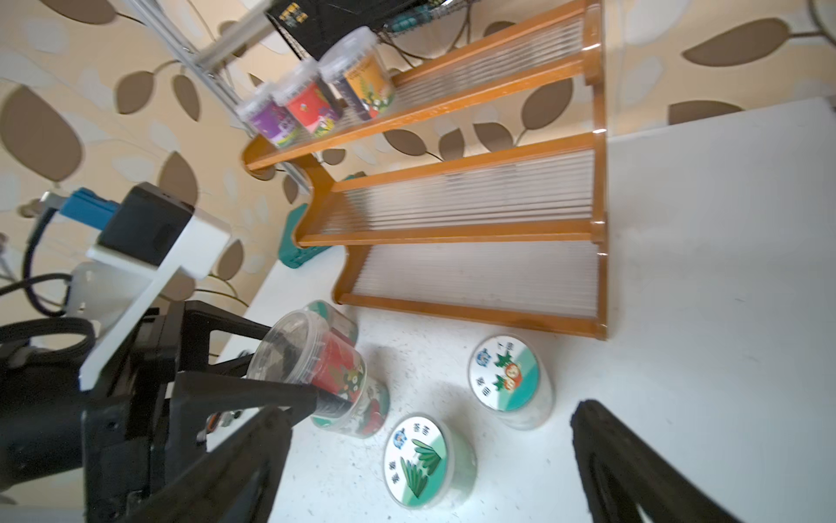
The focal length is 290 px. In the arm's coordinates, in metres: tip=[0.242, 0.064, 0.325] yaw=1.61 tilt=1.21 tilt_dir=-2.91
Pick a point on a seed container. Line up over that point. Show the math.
Seed container: at (312, 358)
Spot straight below the gripper: (556, 491)
Offset right in the picture ~ -0.108 m
Offset up in the picture ~ 0.054 m
Picture right, in the arm's axes = (cos(yaw), sin(yaw)) = (cos(1.61), sin(1.61)) = (-0.039, 0.999)
Picture up, in the arm's axes = (-sin(yaw), cos(yaw)) = (-0.999, -0.039)
Move = offset right * picture right + offset up * picture up = -0.108 * (-0.039, 0.999) + 0.054 * (-0.999, -0.039) = (-0.050, -0.110) m
New position = tip + move = (0.242, 0.064) + (-0.050, -0.110) = (0.192, -0.046) m
Distance to move = sqrt((-0.050)**2 + (-0.110)**2) = 0.121 m
Already lined up (within 0.02 m)? 0.121 >= 0.02, so no
